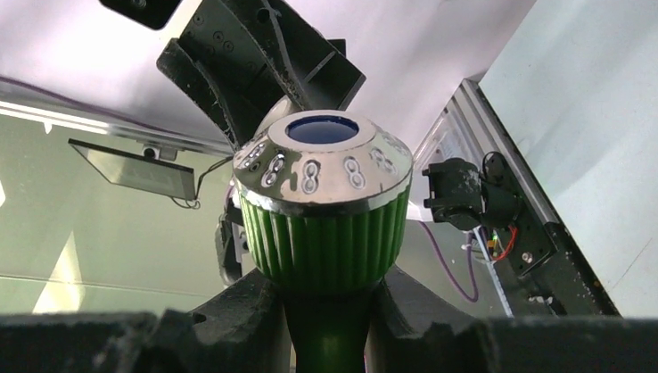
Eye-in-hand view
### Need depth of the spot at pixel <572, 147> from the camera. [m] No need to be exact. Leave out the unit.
0.50

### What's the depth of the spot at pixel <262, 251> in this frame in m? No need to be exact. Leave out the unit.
0.08

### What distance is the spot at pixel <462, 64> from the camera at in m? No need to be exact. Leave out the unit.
0.75

